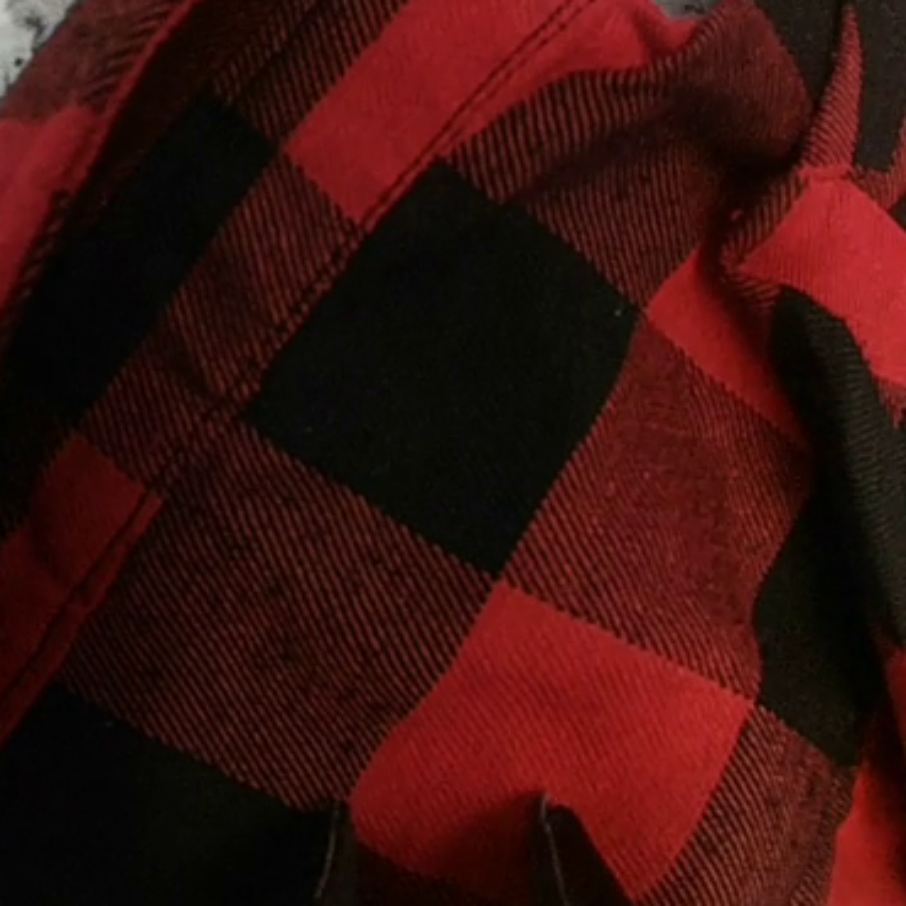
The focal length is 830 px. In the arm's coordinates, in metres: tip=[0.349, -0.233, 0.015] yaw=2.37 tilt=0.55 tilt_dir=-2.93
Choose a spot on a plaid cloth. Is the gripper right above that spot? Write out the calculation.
Plaid cloth: pixel (460, 440)
Going straight down, the gripper lands at: (443, 844)
Error right in the image ≈ 0.001 m
Error up in the image ≈ 0.050 m
Image right, in the arm's axes = (cos(yaw), sin(yaw)) = (cos(2.37), sin(2.37)) = (-0.717, 0.697)
Image up, in the arm's axes = (-sin(yaw), cos(yaw)) = (-0.697, -0.717)
Move = error right × image right + error up × image up = 0.001 × (-0.717, 0.697) + 0.050 × (-0.697, -0.717) = (-0.036, -0.035) m
Target = tip + move = (0.349, -0.233) + (-0.036, -0.035) = (0.313, -0.268) m
Distance to move = √((-0.036)² + (-0.035)²) = 0.050 m
Lined up (within 0.02 m)? 0.050 ≥ 0.02, so no
